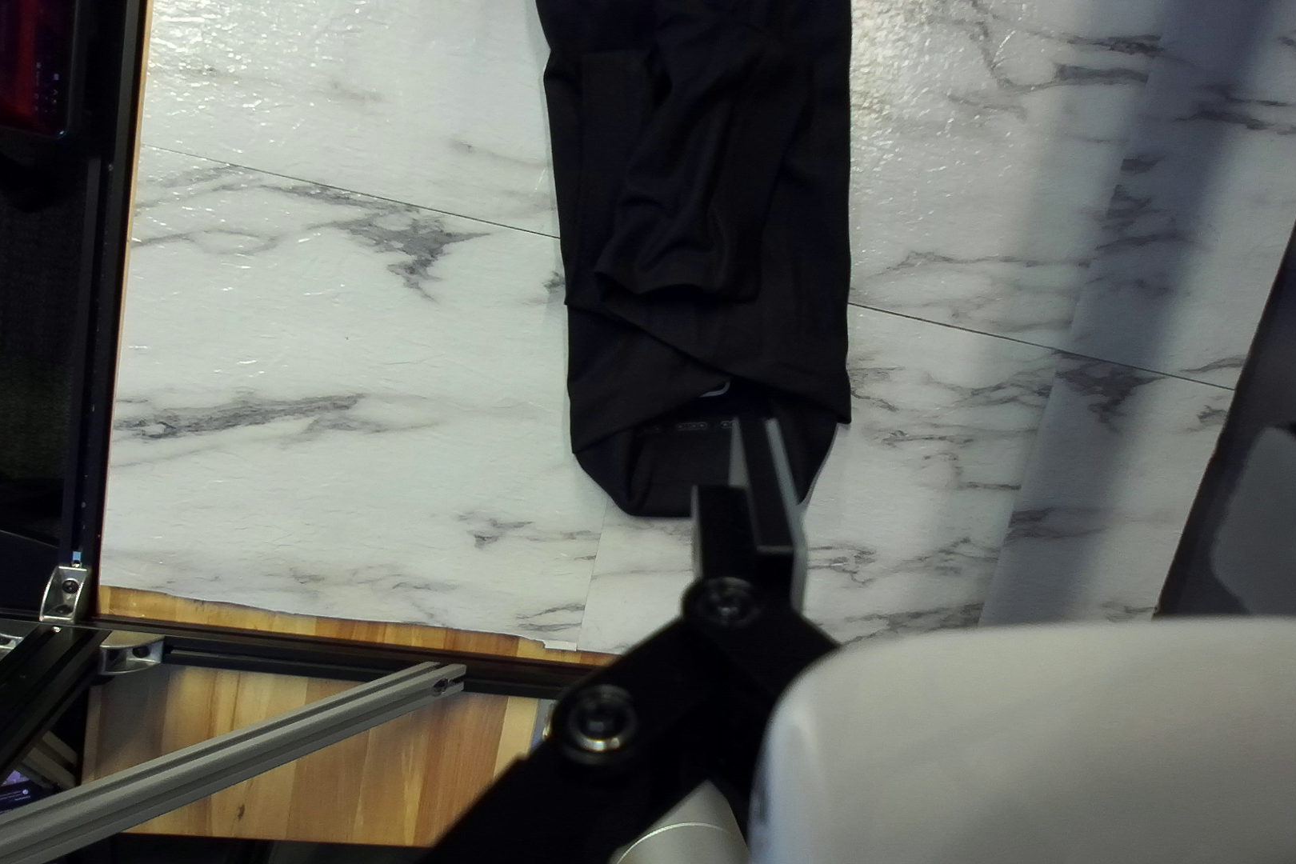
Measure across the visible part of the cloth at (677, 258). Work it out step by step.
Actual span: about 18.6 cm
Edge pixels: (563, 258), (848, 258)
Span in the image = 848 - 563 = 285 px
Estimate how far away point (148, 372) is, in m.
0.504
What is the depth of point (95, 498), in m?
0.517
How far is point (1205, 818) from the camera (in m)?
0.063
